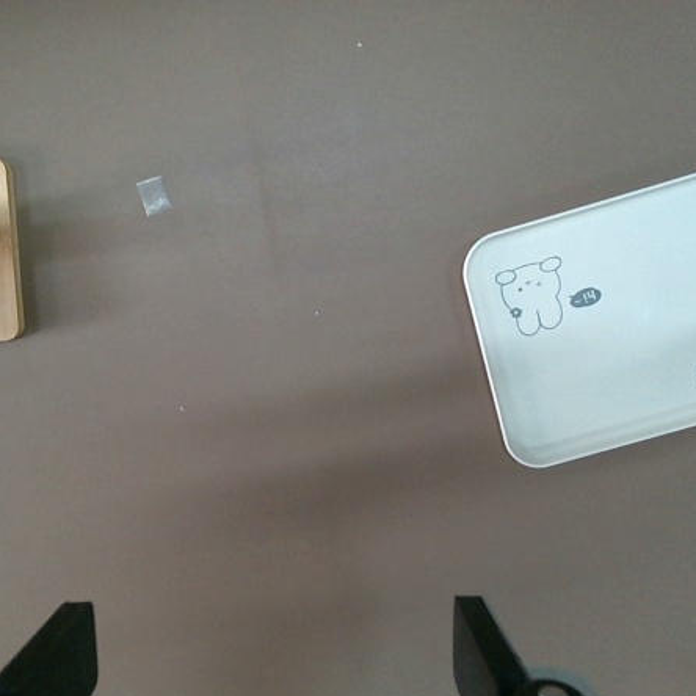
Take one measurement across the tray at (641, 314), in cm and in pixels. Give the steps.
Real size ≈ 21.9 cm
Opposite edges: (626, 194), (691, 425)
Size in the image = √((691 - 626)² + (425 - 194)²) = 240 px
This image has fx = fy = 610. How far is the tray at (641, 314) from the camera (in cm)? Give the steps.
Depth = focal length · real size / size in the image = 610 · 21.9 / 240 = 55.7 cm
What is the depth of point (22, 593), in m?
0.599
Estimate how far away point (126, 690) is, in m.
0.616
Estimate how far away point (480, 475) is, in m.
0.572
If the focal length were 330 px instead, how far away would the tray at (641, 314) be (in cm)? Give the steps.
Depth = focal length · real size / size in the image = 330 · 21.9 / 240 = 30.1 cm
